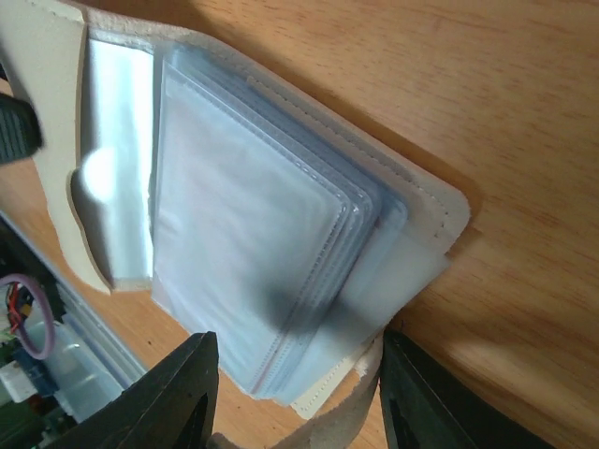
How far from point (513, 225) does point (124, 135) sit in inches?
3.70

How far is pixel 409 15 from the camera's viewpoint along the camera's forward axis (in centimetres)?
6.2

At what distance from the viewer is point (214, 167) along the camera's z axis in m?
0.086

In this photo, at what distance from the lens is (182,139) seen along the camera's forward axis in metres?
0.090

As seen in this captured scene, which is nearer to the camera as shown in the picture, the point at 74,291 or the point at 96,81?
the point at 96,81

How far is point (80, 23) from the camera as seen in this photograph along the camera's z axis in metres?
0.083

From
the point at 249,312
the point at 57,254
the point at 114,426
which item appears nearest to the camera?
the point at 114,426

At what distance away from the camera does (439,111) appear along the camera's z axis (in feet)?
0.213

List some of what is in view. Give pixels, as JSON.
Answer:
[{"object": "clear sleeves", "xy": [254, 215]}]

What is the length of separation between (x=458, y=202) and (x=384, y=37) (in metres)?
0.033

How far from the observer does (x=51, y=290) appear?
0.329 metres

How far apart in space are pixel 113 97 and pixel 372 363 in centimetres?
9.2

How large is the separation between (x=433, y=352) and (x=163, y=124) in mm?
86

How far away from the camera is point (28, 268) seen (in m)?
0.329

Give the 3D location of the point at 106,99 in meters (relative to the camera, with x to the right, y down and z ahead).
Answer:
(-0.049, -0.031, 0.093)

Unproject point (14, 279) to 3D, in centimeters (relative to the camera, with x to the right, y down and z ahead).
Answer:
(-26.6, 5.4, 34.3)

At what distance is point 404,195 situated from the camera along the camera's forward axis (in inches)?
2.83

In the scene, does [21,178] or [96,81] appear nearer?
[96,81]
